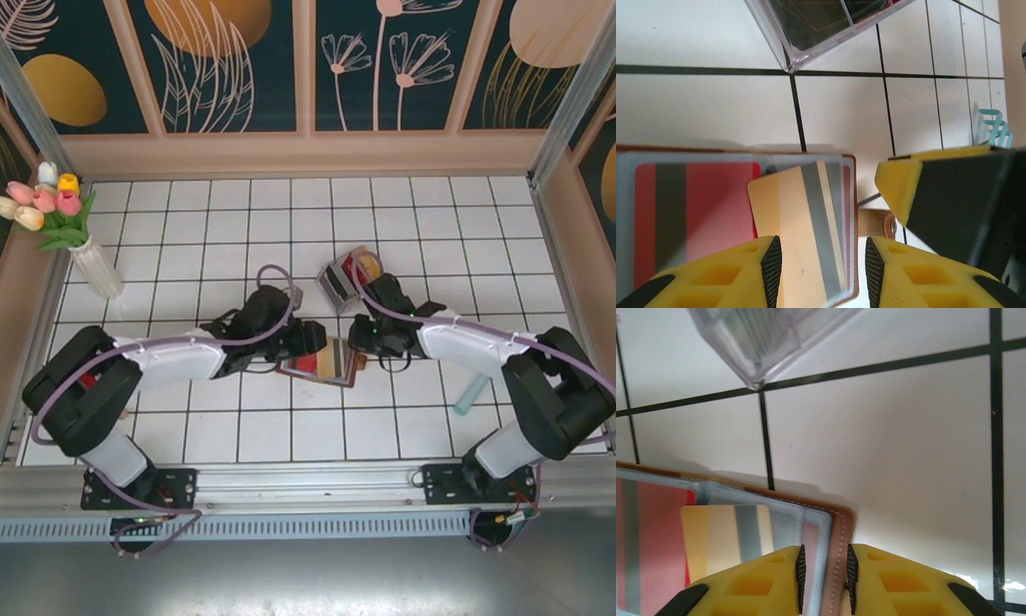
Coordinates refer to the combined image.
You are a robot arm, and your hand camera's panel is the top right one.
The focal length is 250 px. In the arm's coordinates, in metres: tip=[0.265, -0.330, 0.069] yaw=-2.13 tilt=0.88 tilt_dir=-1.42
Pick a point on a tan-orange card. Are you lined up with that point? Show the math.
Tan-orange card: at (802, 224)
Where the gripper would land if lowered straight down: (761, 227)
Gap right in the picture ~ 0.025 m
Gap up in the picture ~ -0.002 m
Picture right, in the arm's axes = (cos(yaw), sin(yaw)) = (cos(-2.13), sin(-2.13)) = (-0.531, -0.848)
Picture up, in the arm's axes = (-sin(yaw), cos(yaw)) = (0.848, -0.531)
Move = gap right * picture right + gap up * picture up = 0.025 * (-0.531, -0.848) + (-0.002) * (0.848, -0.531) = (-0.015, -0.020) m
New position = tip + move = (0.265, -0.330) + (-0.015, -0.020) = (0.250, -0.350) m
Length of the move = sqrt((-0.015)**2 + (-0.020)**2) = 0.025 m
Lined up (within 0.02 m)? 0.025 >= 0.02, so no
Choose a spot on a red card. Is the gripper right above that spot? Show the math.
Red card: at (694, 212)
Where the gripper would land if lowered straight down: (761, 227)
Gap right in the picture ~ -0.032 m
Gap up in the picture ~ 0.010 m
Picture right, in the arm's axes = (cos(yaw), sin(yaw)) = (cos(-2.13), sin(-2.13)) = (-0.531, -0.848)
Picture up, in the arm's axes = (-sin(yaw), cos(yaw)) = (0.848, -0.531)
Move = gap right * picture right + gap up * picture up = -0.032 * (-0.531, -0.848) + 0.010 * (0.848, -0.531) = (0.025, 0.022) m
New position = tip + move = (0.265, -0.330) + (0.025, 0.022) = (0.290, -0.308) m
Length of the move = sqrt(0.025**2 + 0.022**2) = 0.033 m
Lined up (within 0.02 m)? 0.033 >= 0.02, so no
